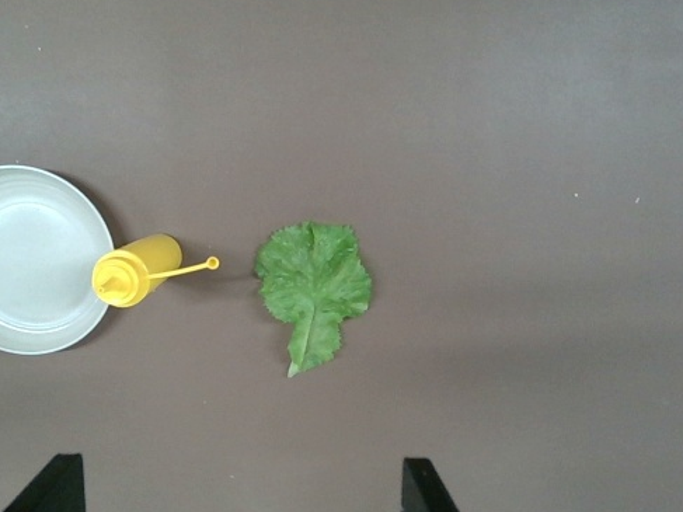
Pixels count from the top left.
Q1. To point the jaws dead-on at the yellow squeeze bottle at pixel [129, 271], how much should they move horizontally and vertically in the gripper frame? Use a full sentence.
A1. To point right at the yellow squeeze bottle at pixel [129, 271], I need to shift 10.8 cm left and 3.0 cm up.

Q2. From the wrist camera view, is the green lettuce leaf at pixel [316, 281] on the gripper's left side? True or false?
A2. false

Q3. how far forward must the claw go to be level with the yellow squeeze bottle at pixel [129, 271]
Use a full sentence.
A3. The approach-axis offset between the TCP and the yellow squeeze bottle at pixel [129, 271] is 27.1 cm.

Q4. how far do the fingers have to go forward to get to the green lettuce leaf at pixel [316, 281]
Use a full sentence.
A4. The axial distance from the jaws to the green lettuce leaf at pixel [316, 281] is 40.7 cm.

